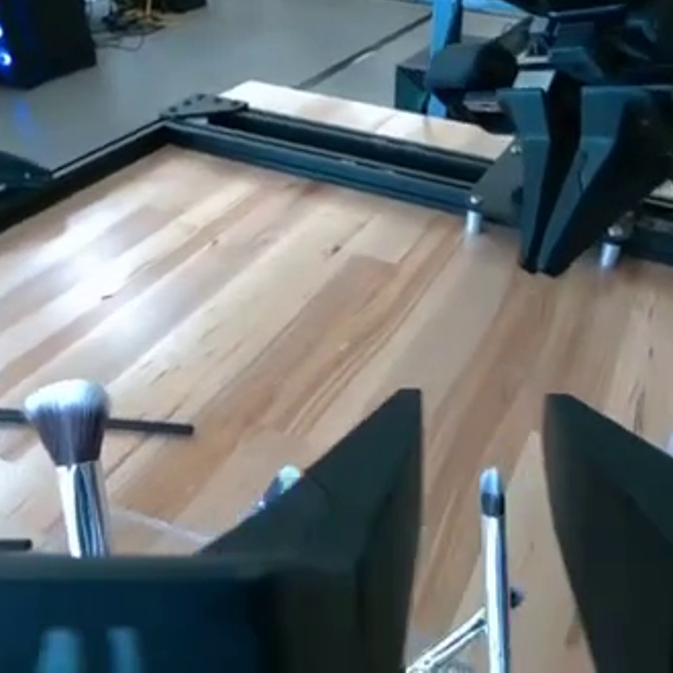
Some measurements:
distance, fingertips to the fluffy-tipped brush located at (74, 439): 14.8 centimetres
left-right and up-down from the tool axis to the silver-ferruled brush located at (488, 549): right 0.3 centimetres and down 5.9 centimetres
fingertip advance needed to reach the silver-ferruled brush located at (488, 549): 4.2 centimetres
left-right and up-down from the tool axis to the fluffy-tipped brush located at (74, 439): left 11.9 centimetres and down 4.7 centimetres
